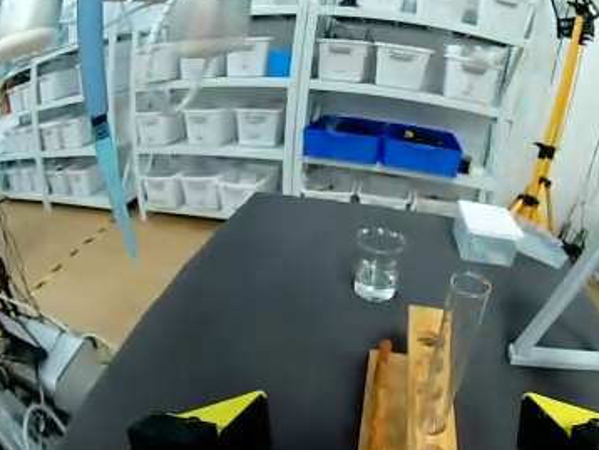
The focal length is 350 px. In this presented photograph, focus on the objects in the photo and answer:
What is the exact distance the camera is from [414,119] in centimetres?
221.0

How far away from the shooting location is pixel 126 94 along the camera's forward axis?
7.608 ft

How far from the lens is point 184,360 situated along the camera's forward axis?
0.370 meters

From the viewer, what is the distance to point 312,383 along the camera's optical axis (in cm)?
34.1

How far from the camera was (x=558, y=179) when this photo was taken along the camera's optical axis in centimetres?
199.9

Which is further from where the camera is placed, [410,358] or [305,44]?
[305,44]

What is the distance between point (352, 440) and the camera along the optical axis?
0.907 feet

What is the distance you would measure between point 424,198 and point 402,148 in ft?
1.666

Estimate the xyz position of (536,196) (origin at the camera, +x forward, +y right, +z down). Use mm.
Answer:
(1579, 1240, -191)

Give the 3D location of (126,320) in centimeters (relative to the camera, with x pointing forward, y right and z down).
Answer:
(152.4, -86.5, 41.0)

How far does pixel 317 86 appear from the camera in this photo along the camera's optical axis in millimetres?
1796

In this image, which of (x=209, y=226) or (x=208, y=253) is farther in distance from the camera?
(x=209, y=226)

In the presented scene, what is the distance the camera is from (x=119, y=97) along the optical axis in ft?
7.540

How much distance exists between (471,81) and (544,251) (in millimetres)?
1338

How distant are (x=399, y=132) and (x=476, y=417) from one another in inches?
76.91

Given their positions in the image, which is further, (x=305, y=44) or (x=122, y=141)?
(x=122, y=141)

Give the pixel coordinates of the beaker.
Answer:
(378, 265)

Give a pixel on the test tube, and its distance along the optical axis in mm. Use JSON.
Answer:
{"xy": [449, 345], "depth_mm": 163}

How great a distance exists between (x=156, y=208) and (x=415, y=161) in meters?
1.754
